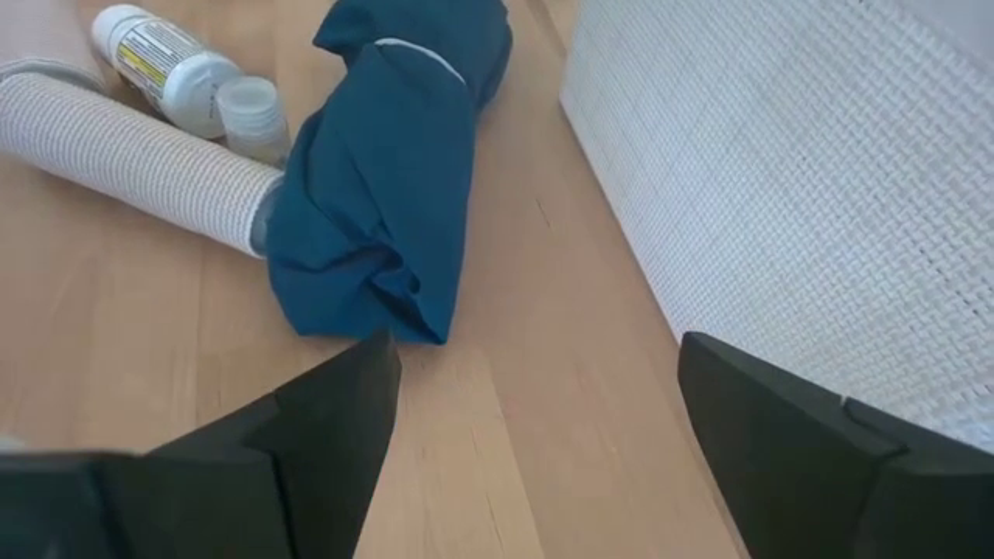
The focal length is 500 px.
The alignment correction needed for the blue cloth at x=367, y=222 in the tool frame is 7 centimeters to the left and 0 centimeters up.
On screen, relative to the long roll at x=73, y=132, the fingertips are lower.
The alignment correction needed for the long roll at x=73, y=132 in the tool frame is 22 centimeters to the left and 4 centimeters up.
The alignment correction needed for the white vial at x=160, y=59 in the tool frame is 20 centimeters to the left and 7 centimeters up.
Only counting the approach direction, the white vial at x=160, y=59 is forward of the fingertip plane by 21 centimeters.
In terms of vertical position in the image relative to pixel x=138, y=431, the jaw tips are further up.
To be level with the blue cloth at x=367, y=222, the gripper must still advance 12 centimeters.
